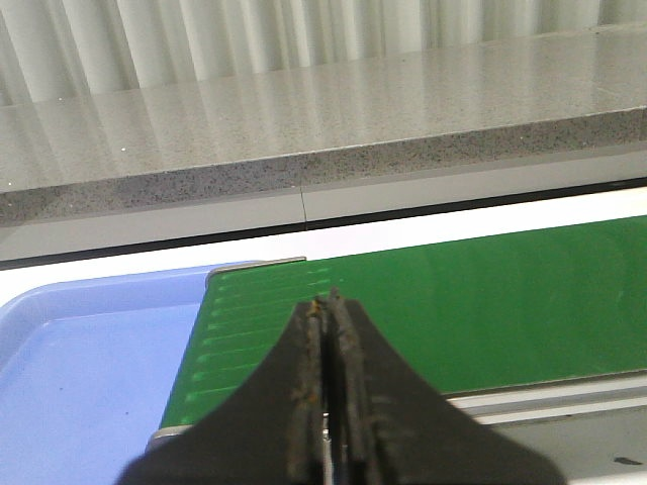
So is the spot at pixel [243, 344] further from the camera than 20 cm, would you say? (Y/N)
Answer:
Y
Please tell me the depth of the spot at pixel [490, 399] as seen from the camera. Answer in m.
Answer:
About 0.241 m
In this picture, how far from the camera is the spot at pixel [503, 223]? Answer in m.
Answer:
About 0.525 m
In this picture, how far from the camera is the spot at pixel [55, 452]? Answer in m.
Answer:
About 0.332 m
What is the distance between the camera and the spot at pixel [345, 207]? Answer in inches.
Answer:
About 22.9 in
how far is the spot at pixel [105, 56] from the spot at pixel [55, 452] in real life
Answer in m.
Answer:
About 0.832 m
